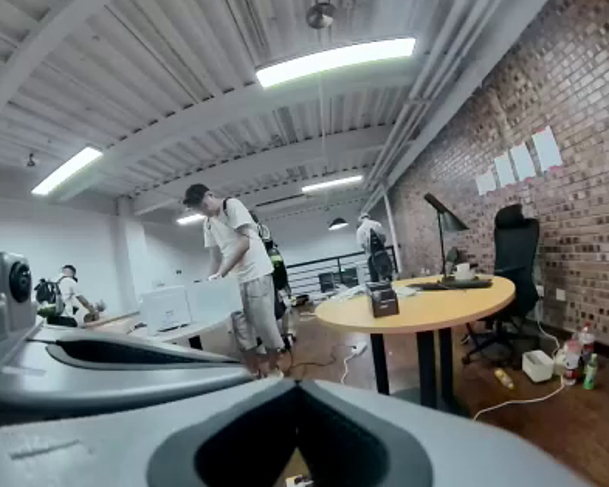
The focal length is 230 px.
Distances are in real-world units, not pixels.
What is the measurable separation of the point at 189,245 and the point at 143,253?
1439 millimetres

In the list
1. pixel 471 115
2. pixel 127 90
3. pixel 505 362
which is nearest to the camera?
pixel 505 362

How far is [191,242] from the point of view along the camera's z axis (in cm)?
568.3

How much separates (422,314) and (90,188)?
17.095 ft

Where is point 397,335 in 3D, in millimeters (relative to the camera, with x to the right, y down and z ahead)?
(1078, 1049, 2477)

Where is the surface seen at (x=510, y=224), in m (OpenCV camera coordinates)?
(1.656, -0.184, 1.549)

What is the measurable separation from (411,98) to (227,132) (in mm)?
2471

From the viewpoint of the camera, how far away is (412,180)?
4197mm

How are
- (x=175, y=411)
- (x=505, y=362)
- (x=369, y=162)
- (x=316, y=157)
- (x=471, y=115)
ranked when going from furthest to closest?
1. (x=369, y=162)
2. (x=316, y=157)
3. (x=471, y=115)
4. (x=505, y=362)
5. (x=175, y=411)

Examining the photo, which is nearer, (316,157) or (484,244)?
(484,244)

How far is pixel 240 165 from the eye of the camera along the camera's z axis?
3937mm

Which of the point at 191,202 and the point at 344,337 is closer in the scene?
the point at 191,202

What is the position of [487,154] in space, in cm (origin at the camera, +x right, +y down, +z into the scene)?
(191.3, -96.5, 205.7)

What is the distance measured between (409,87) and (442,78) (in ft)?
2.612

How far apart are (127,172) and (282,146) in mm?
2667

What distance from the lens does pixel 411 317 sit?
0.774m

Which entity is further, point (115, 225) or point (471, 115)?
point (115, 225)

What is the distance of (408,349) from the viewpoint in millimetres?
2070

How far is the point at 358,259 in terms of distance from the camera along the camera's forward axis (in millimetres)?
5257

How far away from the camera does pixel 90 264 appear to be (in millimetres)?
3192

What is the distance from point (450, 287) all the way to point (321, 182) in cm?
377.0

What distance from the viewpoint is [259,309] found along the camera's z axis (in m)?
2.003

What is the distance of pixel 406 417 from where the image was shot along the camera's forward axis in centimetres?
6.3
